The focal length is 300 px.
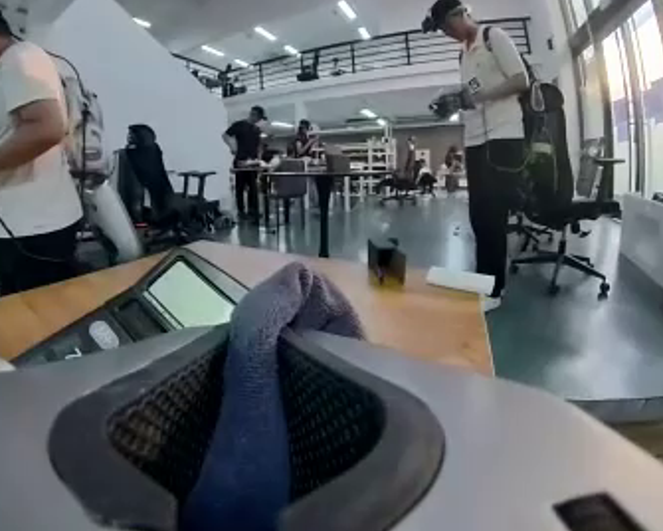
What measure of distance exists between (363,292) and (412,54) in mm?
6315

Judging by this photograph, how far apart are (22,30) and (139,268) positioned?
137.31 inches

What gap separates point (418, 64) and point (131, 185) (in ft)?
18.391

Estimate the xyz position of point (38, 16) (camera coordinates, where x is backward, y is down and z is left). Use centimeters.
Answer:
(-124.9, -218.8, 266.9)

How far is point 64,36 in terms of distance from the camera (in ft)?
5.512

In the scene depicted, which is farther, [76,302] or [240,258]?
[240,258]

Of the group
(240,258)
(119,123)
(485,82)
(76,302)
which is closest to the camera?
(76,302)

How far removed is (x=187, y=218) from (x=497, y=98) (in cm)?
225.0

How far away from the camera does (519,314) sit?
5.156 feet

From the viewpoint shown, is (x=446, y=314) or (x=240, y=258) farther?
(x=240, y=258)

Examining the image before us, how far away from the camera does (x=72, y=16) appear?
1.674m

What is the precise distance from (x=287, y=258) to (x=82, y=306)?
0.619 metres

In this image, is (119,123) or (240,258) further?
(119,123)

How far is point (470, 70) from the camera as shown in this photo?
1328 millimetres

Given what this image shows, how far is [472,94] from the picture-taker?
128.3cm

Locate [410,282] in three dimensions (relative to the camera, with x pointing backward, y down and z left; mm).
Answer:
(-798, 46, -202)

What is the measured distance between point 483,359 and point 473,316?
0.491 feet

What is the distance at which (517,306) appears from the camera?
5.447 feet

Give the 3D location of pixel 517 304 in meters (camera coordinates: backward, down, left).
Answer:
(-1.680, 0.253, -1.047)

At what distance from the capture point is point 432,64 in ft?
16.435

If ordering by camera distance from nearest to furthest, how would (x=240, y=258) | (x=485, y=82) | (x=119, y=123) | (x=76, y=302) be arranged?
1. (x=76, y=302)
2. (x=240, y=258)
3. (x=485, y=82)
4. (x=119, y=123)

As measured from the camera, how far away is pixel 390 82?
5.356 m

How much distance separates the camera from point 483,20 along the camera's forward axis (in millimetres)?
4378
